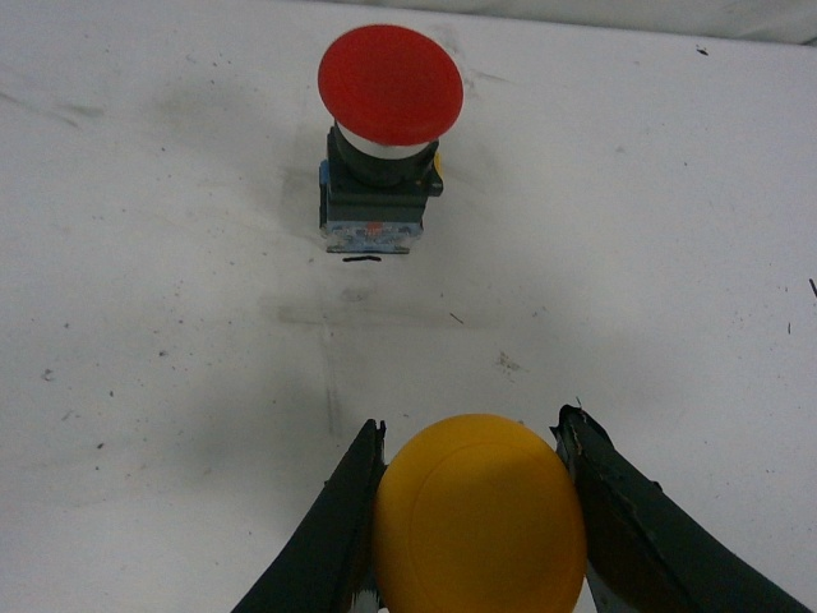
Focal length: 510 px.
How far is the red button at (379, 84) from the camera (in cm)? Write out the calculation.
Real span: about 3.7 cm
Endpoints: (318, 84), (461, 84)
Span in pixels = 461 - 318 = 143 px
Distance from the camera = focal length * real span / span in pixels = 510 * 3.7 / 143 = 13.2 cm
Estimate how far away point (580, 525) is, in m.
0.082
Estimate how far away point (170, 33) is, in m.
0.211
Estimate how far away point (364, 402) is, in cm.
17.5
